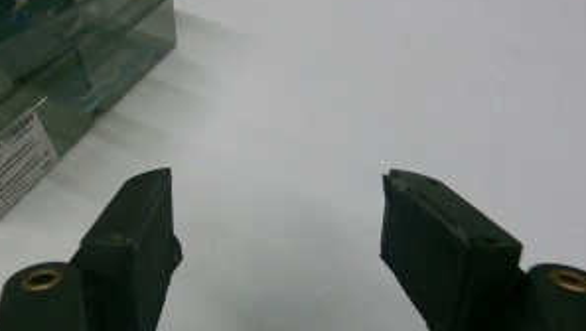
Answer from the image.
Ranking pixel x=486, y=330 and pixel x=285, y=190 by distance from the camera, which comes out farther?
pixel x=285, y=190
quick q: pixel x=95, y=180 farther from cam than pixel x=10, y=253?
Yes
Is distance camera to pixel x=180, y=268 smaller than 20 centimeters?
Yes
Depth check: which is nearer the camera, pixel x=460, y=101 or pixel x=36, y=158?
pixel x=36, y=158
